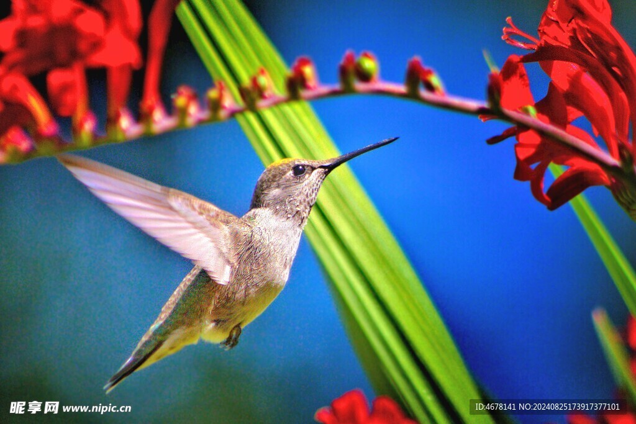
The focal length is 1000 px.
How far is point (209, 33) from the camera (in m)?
0.24
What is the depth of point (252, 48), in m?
0.24
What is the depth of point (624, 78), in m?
0.22
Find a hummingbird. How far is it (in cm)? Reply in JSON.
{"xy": [212, 246], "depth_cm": 23.6}
